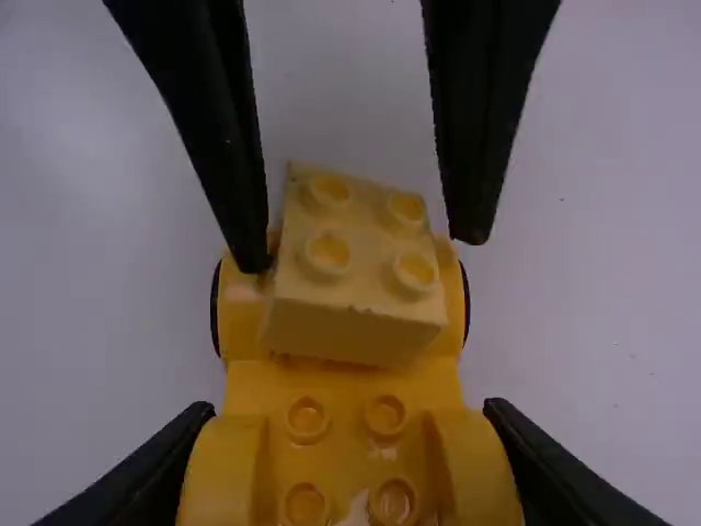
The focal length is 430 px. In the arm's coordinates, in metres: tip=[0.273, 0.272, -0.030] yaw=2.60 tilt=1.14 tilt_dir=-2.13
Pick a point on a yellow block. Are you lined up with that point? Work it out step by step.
Yellow block: at (358, 296)
Where the gripper would land if lowered straight down: (355, 425)
Offset right in the picture ≈ 0.000 m
Offset up in the picture ≈ 0.012 m
Picture right, in the arm's axes = (cos(yaw), sin(yaw)) = (cos(2.60), sin(2.60)) = (-0.857, 0.516)
Picture up, in the arm's axes = (-sin(yaw), cos(yaw)) = (-0.516, -0.857)
Move = offset right × picture right + offset up × picture up = 0.000 × (-0.857, 0.516) + 0.012 × (-0.516, -0.857) = (-0.006, -0.010) m
Target = tip + move = (0.273, 0.272) + (-0.006, -0.010) = (0.267, 0.262) m
Length of the move = √((-0.006)² + (-0.010)²) = 0.012 m
Lined up (within 0.02 m)? 0.012 < 0.02, so yes
